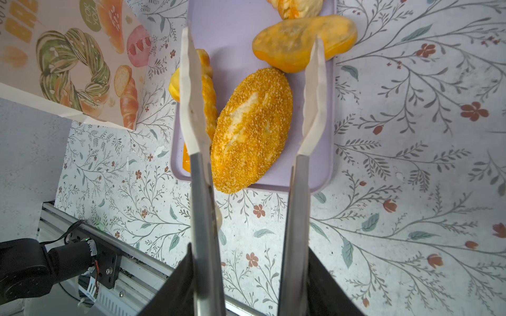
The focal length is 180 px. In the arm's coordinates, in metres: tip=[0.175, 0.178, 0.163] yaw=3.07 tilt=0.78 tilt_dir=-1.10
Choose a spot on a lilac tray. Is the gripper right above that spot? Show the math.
Lilac tray: pixel (225, 25)
Spot straight below the gripper: (249, 254)
Offset right in the image ≈ -0.117 m
Offset up in the image ≈ 0.302 m
Image right, in the arm's axes = (cos(yaw), sin(yaw)) = (cos(3.07), sin(3.07)) = (-0.997, 0.072)
Image up, in the arm's axes = (-sin(yaw), cos(yaw)) = (-0.072, -0.997)
Move = offset right × image right + offset up × image up = -0.117 × (-0.997, 0.072) + 0.302 × (-0.072, -0.997) = (0.095, -0.310) m
Target = tip + move = (0.175, 0.178) + (0.095, -0.310) = (0.270, -0.132) m
Distance to move = √(0.095² + (-0.310)²) = 0.324 m
Lined up (within 0.02 m)? 0.324 ≥ 0.02, so no
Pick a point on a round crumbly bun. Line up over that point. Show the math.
Round crumbly bun: pixel (255, 116)
Spot straight below the gripper: (249, 254)
Offset right in the image ≈ -0.033 m (measured parallel to the ground, though from here the point appears right of the landing spot)
Offset up in the image ≈ 0.106 m
Image right, in the arm's axes = (cos(yaw), sin(yaw)) = (cos(3.07), sin(3.07)) = (-0.997, 0.072)
Image up, in the arm's axes = (-sin(yaw), cos(yaw)) = (-0.072, -0.997)
Move = offset right × image right + offset up × image up = -0.033 × (-0.997, 0.072) + 0.106 × (-0.072, -0.997) = (0.025, -0.108) m
Target = tip + move = (0.175, 0.178) + (0.025, -0.108) = (0.200, 0.070) m
Distance to move = √(0.025² + (-0.108)²) = 0.111 m
Already lined up (within 0.02 m)? 0.111 ≥ 0.02, so no
